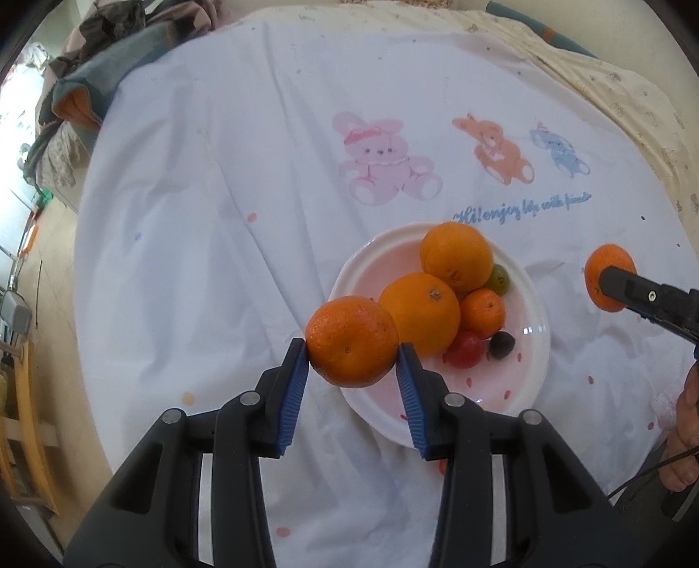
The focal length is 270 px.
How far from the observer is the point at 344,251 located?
0.236 metres

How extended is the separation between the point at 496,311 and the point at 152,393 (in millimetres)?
279

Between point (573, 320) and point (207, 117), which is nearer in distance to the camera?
point (573, 320)

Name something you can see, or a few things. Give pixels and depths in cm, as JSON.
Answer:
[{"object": "green fruit", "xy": [500, 279], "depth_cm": 20.8}, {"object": "white-and-pink plate", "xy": [531, 371], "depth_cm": 18.4}, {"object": "white cloth", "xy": [219, 262], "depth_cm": 20.8}, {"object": "red tomato", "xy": [465, 355], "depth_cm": 18.6}, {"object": "small mandarin", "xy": [483, 313], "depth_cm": 19.3}, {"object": "dark grape", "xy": [501, 345], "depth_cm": 19.6}]

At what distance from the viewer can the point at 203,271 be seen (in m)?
0.202

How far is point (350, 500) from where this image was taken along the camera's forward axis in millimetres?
149

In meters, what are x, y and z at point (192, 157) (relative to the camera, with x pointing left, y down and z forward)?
(0.188, -0.146, 0.256)

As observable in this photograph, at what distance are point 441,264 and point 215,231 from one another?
0.196 m

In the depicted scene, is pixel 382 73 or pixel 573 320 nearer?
pixel 573 320

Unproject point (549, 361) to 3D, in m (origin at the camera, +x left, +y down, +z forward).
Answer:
(-0.188, 0.077, 0.196)

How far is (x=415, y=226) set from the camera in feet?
0.771

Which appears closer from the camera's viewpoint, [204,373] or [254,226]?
[204,373]

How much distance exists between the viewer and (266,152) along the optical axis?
10.58 inches

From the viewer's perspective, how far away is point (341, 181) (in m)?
0.268

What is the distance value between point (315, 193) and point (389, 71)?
1.039 ft

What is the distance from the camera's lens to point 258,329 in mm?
194

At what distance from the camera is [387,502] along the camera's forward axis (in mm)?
150

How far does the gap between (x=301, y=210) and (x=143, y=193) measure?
19.2 cm
